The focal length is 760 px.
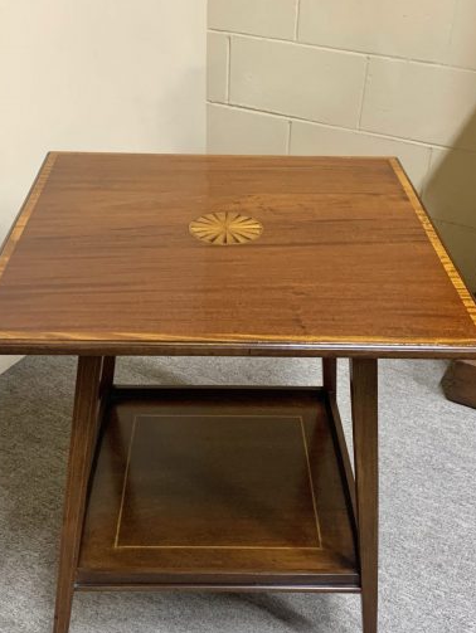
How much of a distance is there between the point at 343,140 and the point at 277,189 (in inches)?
43.1

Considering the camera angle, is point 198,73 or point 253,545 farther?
point 198,73

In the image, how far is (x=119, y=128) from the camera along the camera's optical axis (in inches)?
85.9

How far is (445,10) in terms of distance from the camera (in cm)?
211

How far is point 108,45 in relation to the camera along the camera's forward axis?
80.3 inches

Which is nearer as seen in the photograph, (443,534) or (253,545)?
(253,545)

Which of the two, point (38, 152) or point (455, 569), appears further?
point (38, 152)

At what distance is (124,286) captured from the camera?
3.53ft

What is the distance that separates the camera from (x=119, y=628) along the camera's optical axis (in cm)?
136

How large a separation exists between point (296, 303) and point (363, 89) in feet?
4.78

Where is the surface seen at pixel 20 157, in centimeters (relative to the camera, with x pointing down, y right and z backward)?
(-39, -53, -187)

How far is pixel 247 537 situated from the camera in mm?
1282

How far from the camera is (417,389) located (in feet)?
6.64

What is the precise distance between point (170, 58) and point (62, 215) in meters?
1.23

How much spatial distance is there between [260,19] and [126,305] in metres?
1.63

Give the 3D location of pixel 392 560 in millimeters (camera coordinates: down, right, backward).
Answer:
(489, 309, -1510)

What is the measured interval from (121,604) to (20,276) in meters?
0.68

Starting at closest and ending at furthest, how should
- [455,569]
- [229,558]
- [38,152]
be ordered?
[229,558], [455,569], [38,152]

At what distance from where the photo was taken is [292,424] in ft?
5.12

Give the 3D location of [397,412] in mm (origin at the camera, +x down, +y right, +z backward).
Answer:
(244, 406, -1932)

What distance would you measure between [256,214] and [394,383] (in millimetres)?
915

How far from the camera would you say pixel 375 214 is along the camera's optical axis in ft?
4.30

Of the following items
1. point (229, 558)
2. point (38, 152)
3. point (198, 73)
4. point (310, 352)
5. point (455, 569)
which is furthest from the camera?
point (198, 73)
